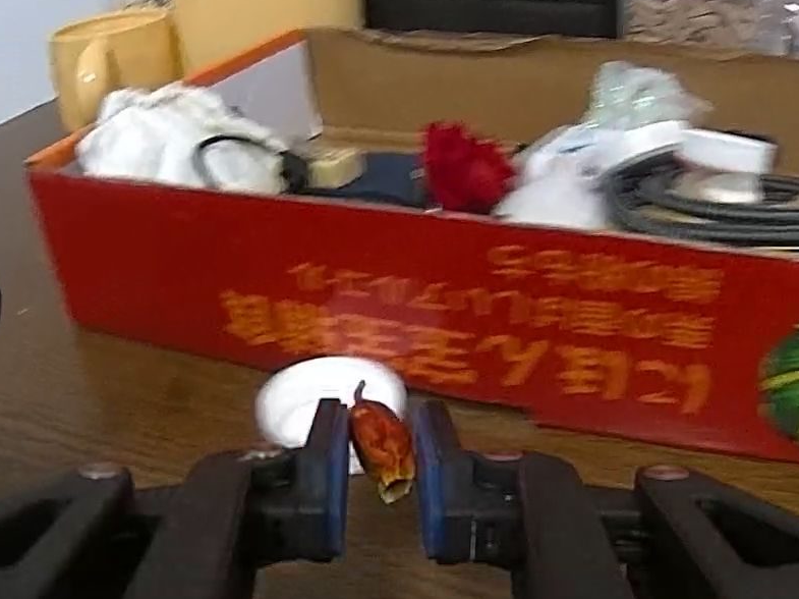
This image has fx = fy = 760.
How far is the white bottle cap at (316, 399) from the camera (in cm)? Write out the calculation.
Actual size ~ 4.5 cm
Edge pixels: (256, 415), (399, 378)
Apparent size = sqrt((399 - 256)**2 + (415 - 378)**2) = 148 px
Distance = focal length * actual size / apparent size = 760 * 4.5 / 148 = 23.1 cm
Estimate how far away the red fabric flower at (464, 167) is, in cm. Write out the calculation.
Actual size ~ 3.7 cm
Edge pixels: (422, 163), (514, 173)
Apparent size = sqrt((514 - 422)**2 + (173 - 163)**2) = 93 px
Distance = focal length * actual size / apparent size = 760 * 3.7 / 93 = 30.2 cm
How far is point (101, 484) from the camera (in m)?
0.08
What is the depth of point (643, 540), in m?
0.08
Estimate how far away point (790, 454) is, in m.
0.20
